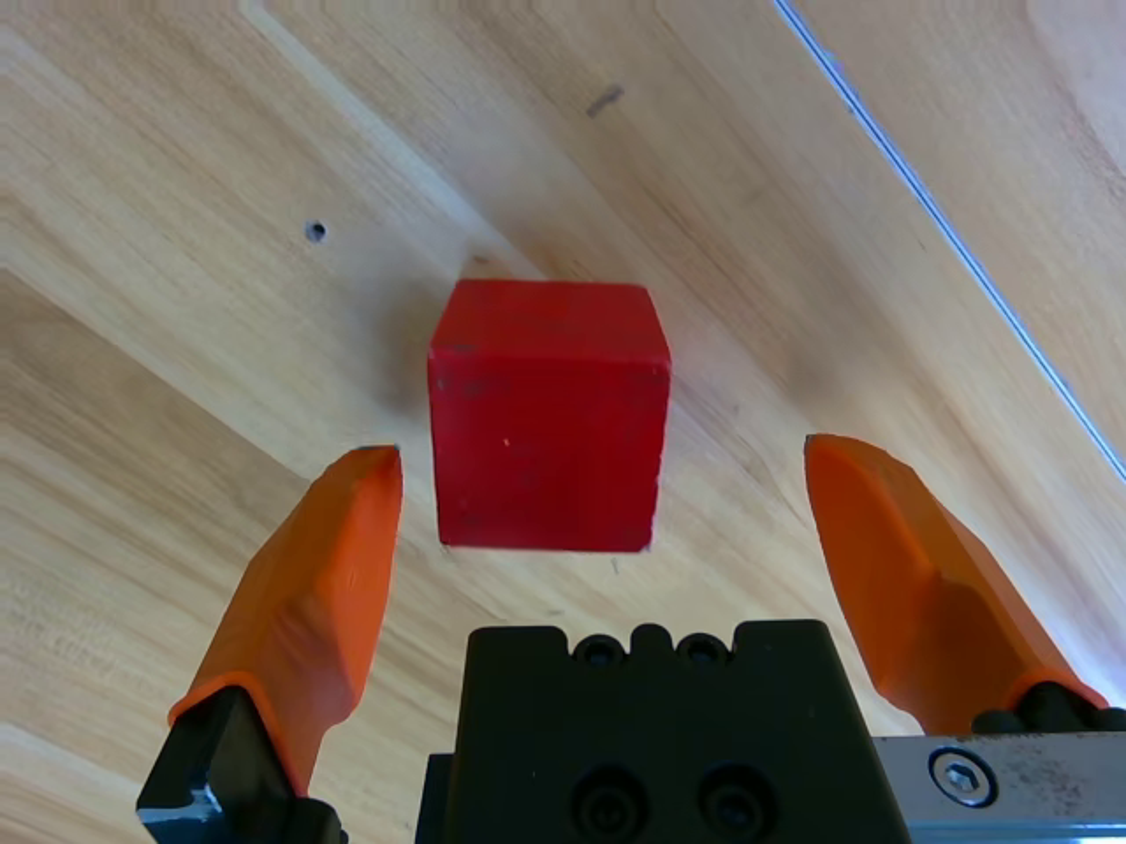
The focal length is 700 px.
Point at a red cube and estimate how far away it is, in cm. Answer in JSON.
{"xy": [549, 415], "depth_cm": 11.6}
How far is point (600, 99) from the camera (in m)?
0.129
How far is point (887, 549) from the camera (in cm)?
10.7
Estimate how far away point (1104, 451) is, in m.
0.168
